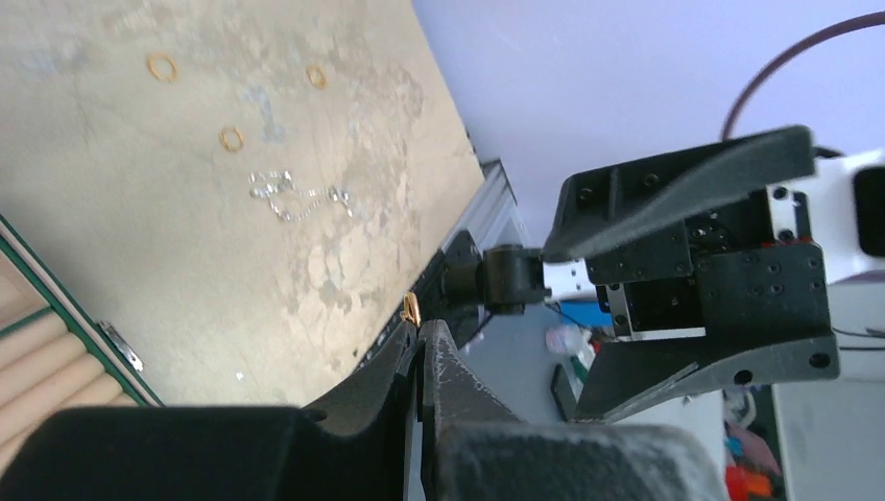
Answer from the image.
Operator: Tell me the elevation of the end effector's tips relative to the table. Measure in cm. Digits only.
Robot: 27.7
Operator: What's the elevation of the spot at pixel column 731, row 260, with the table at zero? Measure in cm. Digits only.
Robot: 36.2
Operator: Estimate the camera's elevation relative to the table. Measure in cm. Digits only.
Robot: 36.8
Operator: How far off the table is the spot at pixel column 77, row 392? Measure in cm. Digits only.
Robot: 5.4
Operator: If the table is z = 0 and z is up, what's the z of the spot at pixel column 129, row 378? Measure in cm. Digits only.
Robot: 6.0
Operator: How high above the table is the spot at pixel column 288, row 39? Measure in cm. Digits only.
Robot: 0.0
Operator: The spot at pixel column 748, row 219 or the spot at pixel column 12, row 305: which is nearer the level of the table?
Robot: spot at pixel column 12, row 305
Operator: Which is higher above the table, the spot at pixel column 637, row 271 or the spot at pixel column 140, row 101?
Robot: spot at pixel column 637, row 271
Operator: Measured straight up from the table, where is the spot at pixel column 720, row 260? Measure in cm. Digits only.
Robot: 35.8
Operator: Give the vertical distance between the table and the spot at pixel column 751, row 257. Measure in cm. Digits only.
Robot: 37.0
